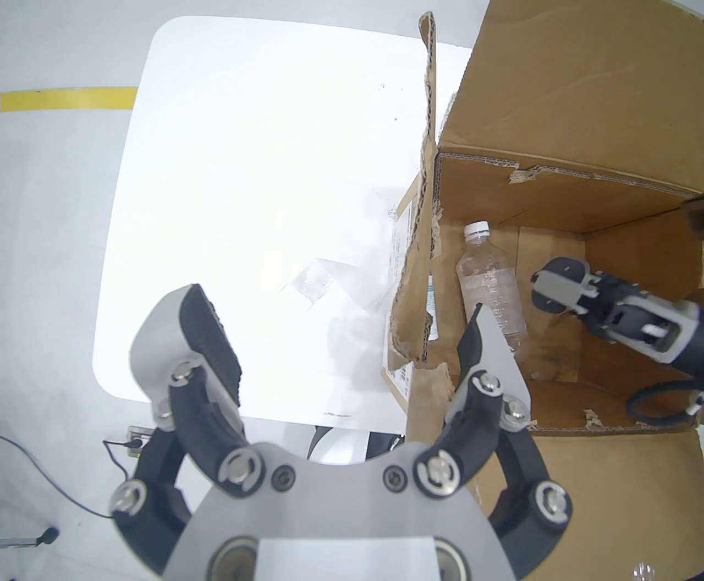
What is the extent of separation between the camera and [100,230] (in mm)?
933

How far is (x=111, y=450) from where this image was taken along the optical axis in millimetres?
934

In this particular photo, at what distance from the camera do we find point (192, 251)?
36.8 cm

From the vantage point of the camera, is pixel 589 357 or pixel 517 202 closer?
pixel 517 202

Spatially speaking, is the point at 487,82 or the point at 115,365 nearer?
the point at 487,82

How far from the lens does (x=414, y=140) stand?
14.94 inches

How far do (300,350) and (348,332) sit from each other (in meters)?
0.073

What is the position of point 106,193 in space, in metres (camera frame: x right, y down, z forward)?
(-0.889, -0.373, 0.935)

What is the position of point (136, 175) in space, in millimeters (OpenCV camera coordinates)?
(-302, -172, 368)

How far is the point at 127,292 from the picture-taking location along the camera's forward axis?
0.364 meters

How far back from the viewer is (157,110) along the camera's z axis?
14.59 inches

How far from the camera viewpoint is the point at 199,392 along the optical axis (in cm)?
7.5

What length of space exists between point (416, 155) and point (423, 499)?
1.361 feet

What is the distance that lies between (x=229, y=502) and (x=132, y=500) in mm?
29

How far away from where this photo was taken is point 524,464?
7.3 cm

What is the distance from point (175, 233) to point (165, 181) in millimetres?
78

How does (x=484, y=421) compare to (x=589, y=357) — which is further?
(x=589, y=357)
